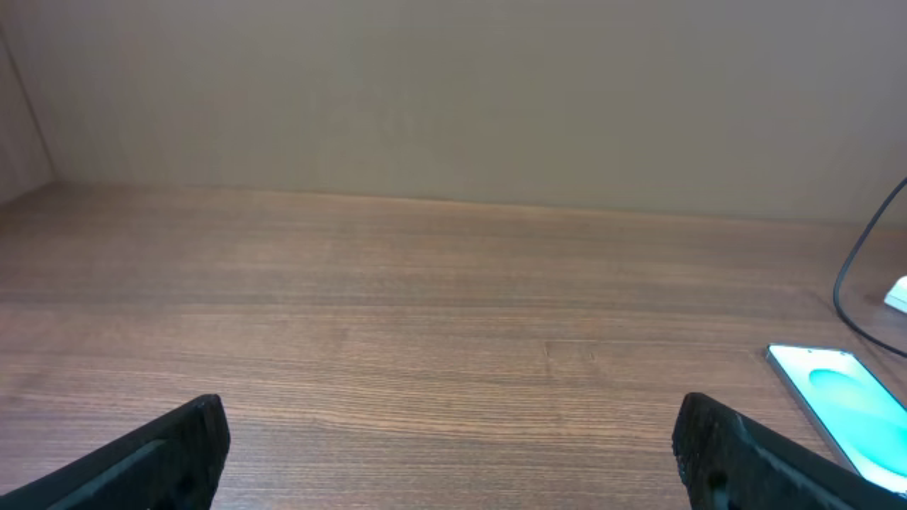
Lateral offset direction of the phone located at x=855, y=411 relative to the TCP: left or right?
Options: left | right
right

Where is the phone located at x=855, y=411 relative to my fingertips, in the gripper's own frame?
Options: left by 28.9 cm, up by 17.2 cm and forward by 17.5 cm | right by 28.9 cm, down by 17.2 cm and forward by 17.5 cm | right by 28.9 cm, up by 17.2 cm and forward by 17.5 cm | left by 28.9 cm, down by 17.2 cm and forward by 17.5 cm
right by 28.9 cm, down by 17.2 cm and forward by 17.5 cm

